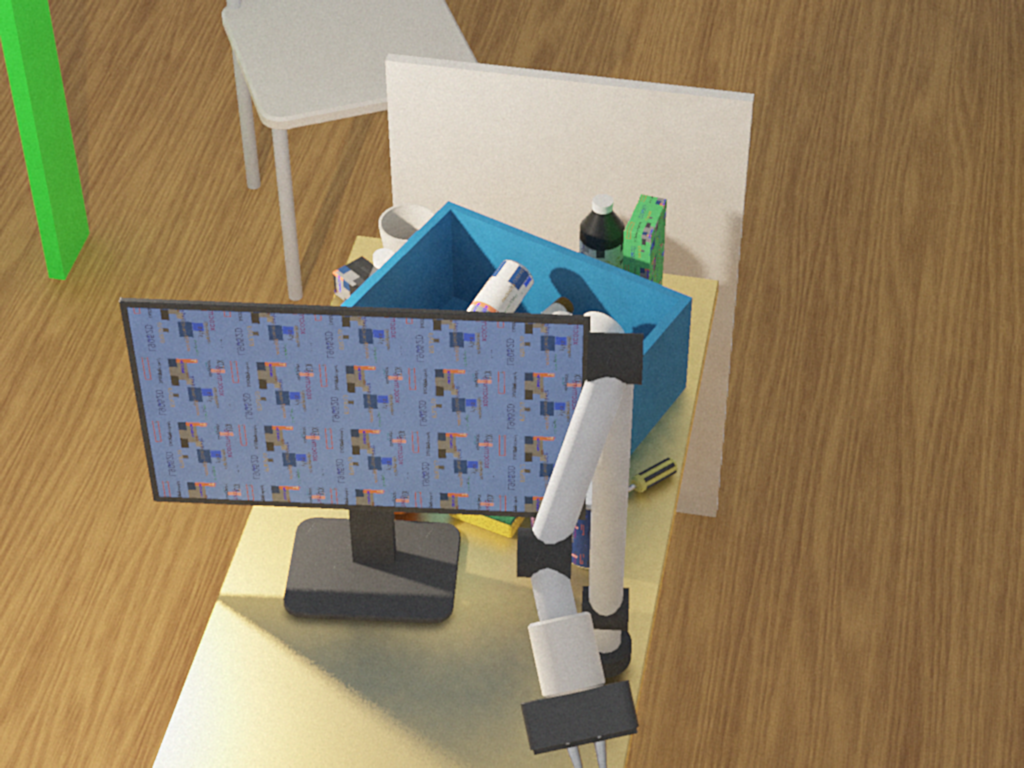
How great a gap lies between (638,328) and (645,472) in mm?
228

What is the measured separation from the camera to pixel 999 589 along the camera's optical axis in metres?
3.865

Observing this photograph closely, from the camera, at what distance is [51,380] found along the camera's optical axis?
4266 mm

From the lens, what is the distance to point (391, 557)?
111.70 inches

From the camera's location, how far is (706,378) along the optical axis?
3.762 m

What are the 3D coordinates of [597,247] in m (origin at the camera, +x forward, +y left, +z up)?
(3.160, -0.124, 0.198)

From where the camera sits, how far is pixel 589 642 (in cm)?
229.6

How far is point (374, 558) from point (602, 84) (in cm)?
93.4

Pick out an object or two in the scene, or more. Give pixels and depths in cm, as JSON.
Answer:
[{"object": "screwdriver", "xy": [653, 475], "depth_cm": 294.1}]

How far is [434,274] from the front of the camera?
10.351ft

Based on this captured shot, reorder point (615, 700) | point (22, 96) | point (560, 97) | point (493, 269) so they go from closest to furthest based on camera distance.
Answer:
1. point (615, 700)
2. point (493, 269)
3. point (560, 97)
4. point (22, 96)

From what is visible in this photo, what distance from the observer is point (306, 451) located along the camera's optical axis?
2.695 metres

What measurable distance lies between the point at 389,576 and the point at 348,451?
222mm

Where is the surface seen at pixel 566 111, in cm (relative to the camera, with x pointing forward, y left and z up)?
(342.8, -8.6, 42.9)

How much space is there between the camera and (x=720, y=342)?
3.698 m

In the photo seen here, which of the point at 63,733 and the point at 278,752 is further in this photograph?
the point at 63,733

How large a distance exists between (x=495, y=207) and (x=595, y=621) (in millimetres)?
1107

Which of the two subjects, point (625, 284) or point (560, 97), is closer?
point (625, 284)
